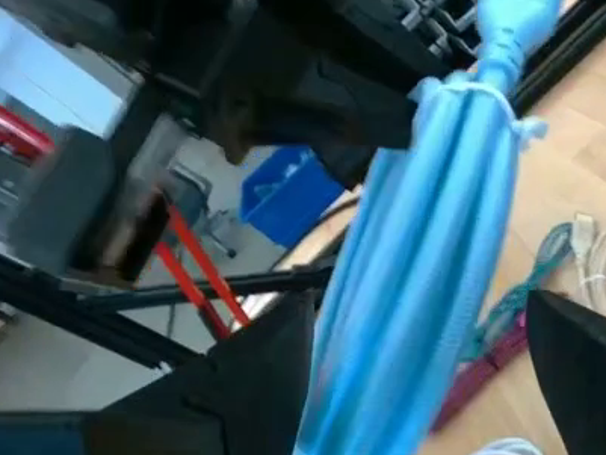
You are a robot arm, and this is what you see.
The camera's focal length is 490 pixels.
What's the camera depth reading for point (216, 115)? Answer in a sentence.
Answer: I'd say 0.138 meters.
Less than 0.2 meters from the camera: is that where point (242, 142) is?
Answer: yes
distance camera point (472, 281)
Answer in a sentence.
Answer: Point (472, 281) sits about 0.094 meters away.
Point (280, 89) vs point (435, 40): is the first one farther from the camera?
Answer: no
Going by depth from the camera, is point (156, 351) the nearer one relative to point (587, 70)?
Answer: no
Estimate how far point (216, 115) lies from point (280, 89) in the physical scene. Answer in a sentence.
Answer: They're about 0.020 meters apart.
